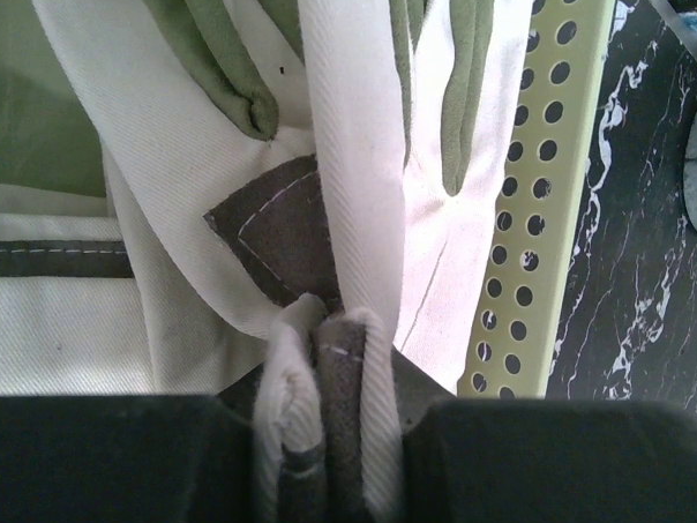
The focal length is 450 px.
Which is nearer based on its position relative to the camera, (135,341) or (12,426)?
(12,426)

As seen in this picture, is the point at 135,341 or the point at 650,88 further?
the point at 650,88

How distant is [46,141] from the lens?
0.153 metres

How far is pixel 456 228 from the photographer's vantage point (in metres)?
0.159

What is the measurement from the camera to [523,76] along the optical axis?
0.183 m

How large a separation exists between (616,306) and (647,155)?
11.7 cm

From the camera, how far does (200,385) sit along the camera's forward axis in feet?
0.413

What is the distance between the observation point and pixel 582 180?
0.171 m

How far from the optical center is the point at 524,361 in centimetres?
18.7

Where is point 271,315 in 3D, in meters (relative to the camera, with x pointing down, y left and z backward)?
(0.014, 0.020, -0.118)

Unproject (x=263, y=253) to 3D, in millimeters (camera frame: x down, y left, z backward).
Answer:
(-2, 21, -113)

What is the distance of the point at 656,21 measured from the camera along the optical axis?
31.6 centimetres

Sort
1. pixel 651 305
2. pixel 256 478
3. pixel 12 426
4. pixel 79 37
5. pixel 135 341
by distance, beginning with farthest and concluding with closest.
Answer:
1. pixel 651 305
2. pixel 135 341
3. pixel 79 37
4. pixel 256 478
5. pixel 12 426

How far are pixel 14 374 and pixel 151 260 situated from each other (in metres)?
0.041

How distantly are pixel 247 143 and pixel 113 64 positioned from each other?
0.108 ft

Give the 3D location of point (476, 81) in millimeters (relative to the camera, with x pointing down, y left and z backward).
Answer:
(-56, -40, -141)

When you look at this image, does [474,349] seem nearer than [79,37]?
No

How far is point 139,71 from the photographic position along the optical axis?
100 millimetres

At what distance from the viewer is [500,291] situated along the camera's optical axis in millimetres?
196

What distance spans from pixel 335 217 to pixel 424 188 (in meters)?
0.059

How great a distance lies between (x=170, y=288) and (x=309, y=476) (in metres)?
0.075

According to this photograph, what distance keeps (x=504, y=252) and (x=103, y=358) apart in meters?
0.155

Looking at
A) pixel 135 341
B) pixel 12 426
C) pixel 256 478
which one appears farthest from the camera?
pixel 135 341
